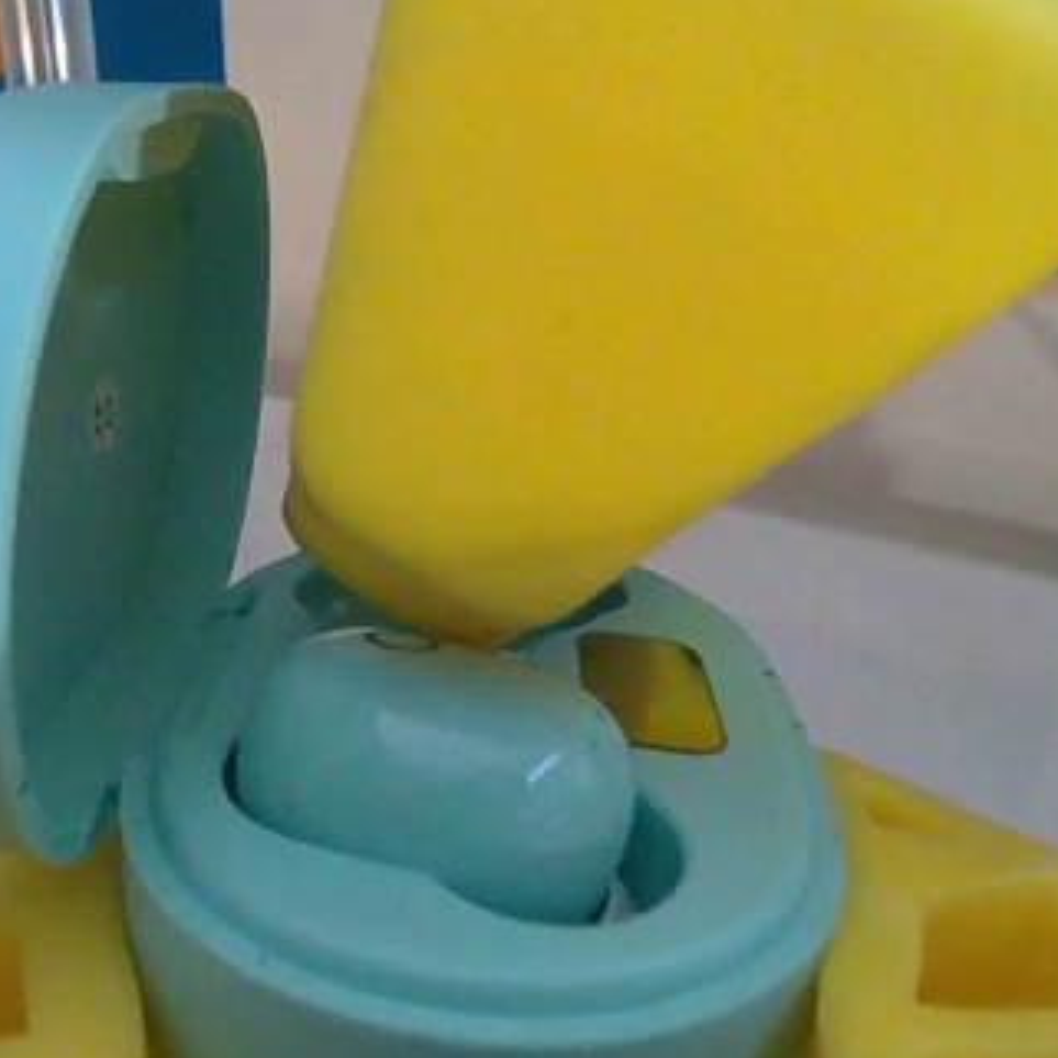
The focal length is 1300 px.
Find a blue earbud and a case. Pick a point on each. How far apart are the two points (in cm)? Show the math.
Blue earbud: at (433, 782), depth: about 6.2 cm
Case: at (482, 990), depth: about 5.5 cm
Gap across the image: about 0.7 cm
Depth gap = 6.2 - 5.5 = 0.7 cm
Straight-line distance = sqrt(gap across the image^2 + depth gap^2) = sqrt(0.7^2 + 0.7^2) = 1.0 cm
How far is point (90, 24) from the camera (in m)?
0.819
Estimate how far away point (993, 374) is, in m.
0.664
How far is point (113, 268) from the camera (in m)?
0.077
